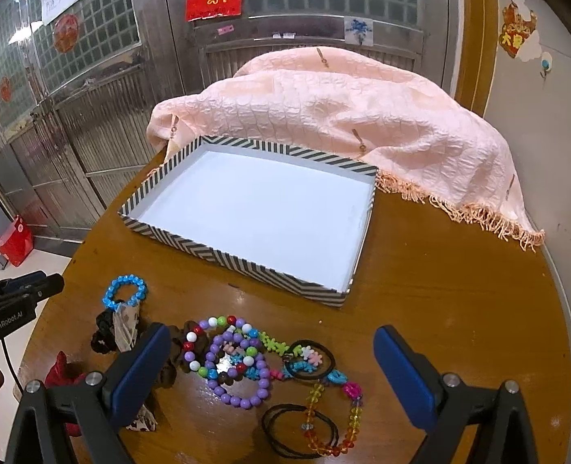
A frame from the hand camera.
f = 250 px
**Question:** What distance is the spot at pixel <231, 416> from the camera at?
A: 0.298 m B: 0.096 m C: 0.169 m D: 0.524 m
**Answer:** C: 0.169 m

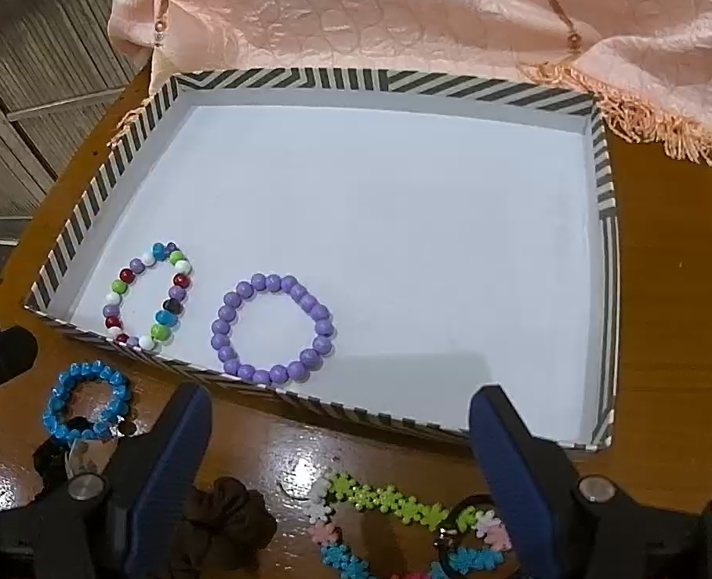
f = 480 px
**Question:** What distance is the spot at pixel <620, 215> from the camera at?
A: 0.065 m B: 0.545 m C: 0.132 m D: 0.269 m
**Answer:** D: 0.269 m

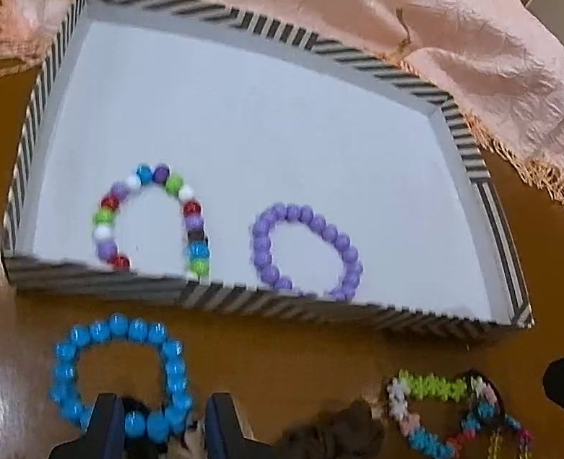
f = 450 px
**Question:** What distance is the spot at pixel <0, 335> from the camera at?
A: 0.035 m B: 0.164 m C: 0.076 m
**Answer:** B: 0.164 m

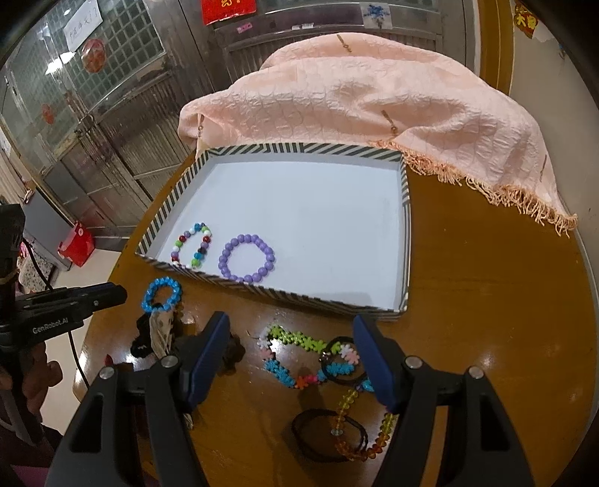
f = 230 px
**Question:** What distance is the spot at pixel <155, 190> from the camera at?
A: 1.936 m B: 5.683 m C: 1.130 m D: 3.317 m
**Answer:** C: 1.130 m

